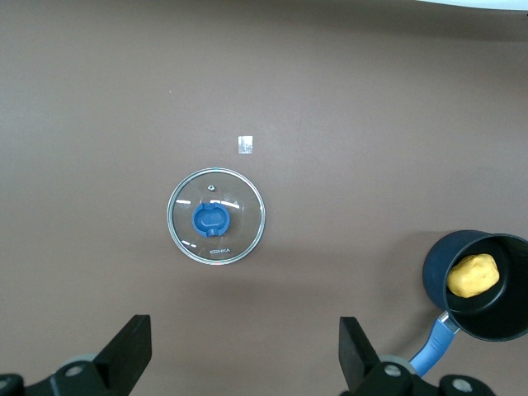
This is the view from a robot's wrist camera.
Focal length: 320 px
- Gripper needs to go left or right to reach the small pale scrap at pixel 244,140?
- Should be left.
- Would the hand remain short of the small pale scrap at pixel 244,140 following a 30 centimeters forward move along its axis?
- yes
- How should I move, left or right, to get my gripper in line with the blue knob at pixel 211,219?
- Confirmed: left.
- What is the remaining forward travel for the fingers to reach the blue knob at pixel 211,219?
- I'd say 14.0 inches.
